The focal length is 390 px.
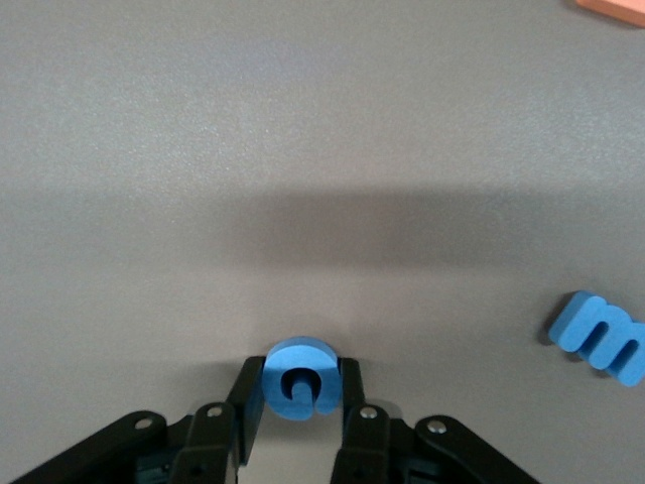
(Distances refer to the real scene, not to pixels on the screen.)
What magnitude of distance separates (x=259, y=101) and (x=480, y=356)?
0.13 metres

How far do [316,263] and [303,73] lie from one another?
7.0 cm

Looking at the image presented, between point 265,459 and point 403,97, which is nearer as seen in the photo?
point 403,97

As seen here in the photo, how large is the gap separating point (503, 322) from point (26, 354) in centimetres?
19.1

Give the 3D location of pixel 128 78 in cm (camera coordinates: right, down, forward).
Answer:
(-7.1, -6.0, 13.9)

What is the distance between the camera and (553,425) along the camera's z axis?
162 millimetres

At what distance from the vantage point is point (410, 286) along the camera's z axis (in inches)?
5.99

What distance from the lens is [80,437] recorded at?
0.16 m

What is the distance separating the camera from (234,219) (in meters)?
0.15

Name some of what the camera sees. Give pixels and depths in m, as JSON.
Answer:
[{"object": "round blue letter", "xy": [299, 380], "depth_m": 0.154}]

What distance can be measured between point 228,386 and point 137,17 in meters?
0.14

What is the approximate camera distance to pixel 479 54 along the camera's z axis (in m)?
0.14

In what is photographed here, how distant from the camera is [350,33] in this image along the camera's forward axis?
137mm

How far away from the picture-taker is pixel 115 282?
0.15 metres

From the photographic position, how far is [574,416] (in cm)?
16.2

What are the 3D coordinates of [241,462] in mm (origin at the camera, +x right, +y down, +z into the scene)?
(-27, 70, 126)
